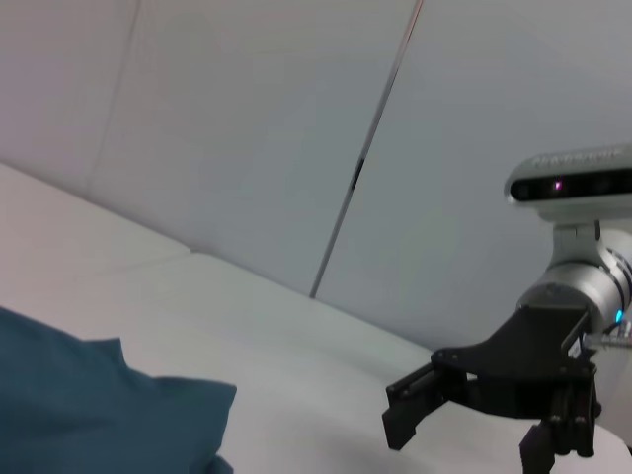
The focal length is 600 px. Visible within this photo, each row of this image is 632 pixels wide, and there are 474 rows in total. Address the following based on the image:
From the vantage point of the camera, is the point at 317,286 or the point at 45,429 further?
the point at 317,286

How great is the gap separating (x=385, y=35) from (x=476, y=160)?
0.199 m

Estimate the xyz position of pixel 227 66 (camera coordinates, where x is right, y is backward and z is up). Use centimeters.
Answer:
(-11.5, -84.8, 24.5)

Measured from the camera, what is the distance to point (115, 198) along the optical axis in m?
0.924

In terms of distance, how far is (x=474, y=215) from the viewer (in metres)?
0.771

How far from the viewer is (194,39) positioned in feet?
2.819

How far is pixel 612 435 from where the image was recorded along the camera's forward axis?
2.299ft

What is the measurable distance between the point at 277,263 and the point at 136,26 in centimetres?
40.3

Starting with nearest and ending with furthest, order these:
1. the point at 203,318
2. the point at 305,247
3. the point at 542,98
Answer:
the point at 203,318, the point at 542,98, the point at 305,247

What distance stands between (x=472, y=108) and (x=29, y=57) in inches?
26.54

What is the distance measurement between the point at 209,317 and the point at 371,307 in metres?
0.259

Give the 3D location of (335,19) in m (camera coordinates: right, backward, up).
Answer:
(0.034, -0.796, 0.293)

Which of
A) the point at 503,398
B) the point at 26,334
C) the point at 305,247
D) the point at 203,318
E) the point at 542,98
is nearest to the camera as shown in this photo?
the point at 503,398

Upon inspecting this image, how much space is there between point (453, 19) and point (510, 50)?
8.0 cm

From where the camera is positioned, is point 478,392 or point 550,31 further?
point 550,31

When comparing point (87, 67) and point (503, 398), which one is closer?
point (503, 398)

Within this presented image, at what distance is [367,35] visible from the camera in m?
0.786

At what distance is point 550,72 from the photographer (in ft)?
2.389

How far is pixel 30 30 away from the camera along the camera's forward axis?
93.6 centimetres

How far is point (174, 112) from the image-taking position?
2.883ft

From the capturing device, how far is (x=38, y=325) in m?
0.495

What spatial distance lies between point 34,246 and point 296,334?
1.012ft

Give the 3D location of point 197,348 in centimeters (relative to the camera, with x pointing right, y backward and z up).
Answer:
(-10.6, -56.9, -10.1)
